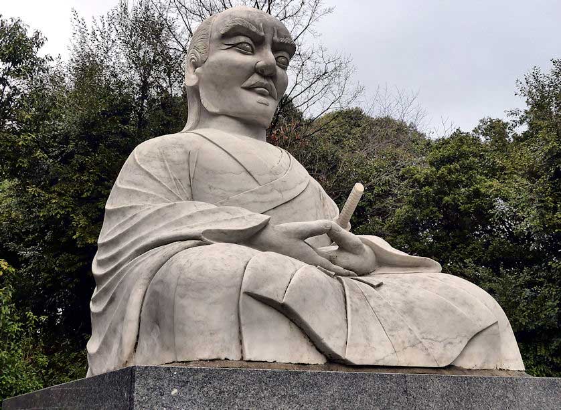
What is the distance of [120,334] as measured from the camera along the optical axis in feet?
11.6

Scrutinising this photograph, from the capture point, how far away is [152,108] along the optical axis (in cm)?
1409

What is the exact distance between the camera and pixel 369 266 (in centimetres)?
424

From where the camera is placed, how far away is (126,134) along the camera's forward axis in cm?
1360

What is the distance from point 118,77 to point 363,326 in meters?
12.2

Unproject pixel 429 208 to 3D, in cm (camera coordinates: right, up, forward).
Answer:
(317, -7, 1359)

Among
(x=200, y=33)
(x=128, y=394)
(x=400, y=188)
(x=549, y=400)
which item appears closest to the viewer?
(x=128, y=394)

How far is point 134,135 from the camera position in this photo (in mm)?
13422

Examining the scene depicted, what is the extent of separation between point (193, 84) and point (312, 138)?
10671 millimetres

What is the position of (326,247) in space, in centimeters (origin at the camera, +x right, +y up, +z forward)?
(31, -29, 432)

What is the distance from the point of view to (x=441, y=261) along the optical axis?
13531 mm

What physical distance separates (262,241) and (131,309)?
2.81 ft

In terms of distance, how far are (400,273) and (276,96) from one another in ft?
5.66

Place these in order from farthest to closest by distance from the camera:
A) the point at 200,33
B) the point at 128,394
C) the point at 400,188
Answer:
1. the point at 400,188
2. the point at 200,33
3. the point at 128,394

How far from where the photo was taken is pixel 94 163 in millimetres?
12852

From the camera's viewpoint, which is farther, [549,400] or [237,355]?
[549,400]

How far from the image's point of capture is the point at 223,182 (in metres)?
4.25

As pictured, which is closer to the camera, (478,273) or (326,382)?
(326,382)

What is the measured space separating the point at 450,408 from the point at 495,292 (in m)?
9.19

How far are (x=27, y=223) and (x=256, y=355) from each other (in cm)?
1131

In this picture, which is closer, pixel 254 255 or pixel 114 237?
pixel 254 255

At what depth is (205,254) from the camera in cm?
315

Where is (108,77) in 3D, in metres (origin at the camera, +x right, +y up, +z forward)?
(-3.96, 2.93, 14.63)
